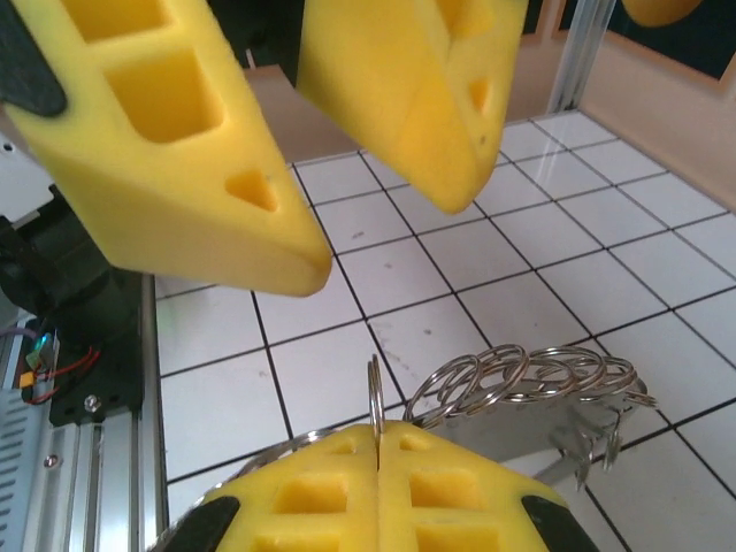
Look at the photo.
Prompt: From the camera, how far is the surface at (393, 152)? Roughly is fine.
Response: About 9 cm

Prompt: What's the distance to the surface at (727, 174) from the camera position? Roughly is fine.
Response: About 61 cm

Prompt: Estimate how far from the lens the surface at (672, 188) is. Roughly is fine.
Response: About 62 cm

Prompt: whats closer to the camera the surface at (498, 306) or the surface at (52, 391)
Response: The surface at (52, 391)

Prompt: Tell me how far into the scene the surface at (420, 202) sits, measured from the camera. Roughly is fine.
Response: About 59 cm

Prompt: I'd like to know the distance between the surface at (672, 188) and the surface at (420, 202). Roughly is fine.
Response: About 35 cm

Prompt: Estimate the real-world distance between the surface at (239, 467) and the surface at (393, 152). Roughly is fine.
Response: About 33 cm

